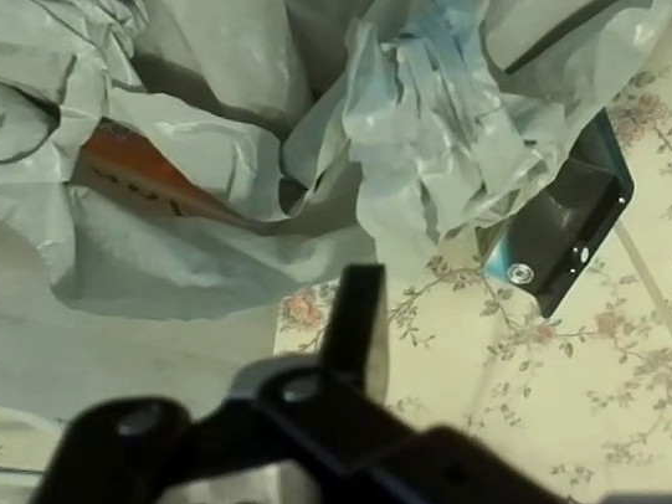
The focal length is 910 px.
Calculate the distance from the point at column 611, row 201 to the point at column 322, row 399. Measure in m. 0.357 m
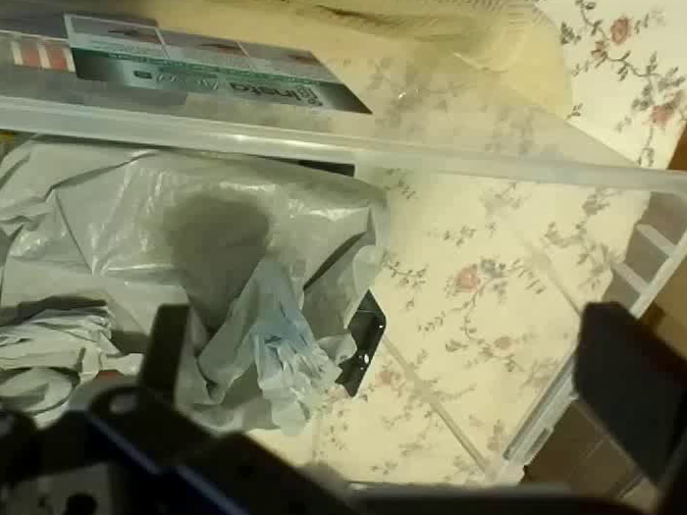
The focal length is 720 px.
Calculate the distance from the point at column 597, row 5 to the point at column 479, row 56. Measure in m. 0.127 m
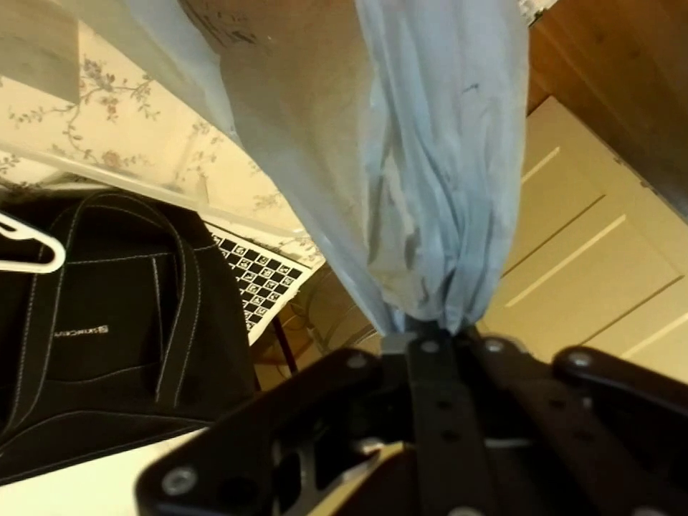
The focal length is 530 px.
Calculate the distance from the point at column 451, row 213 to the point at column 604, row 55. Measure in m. 2.081 m
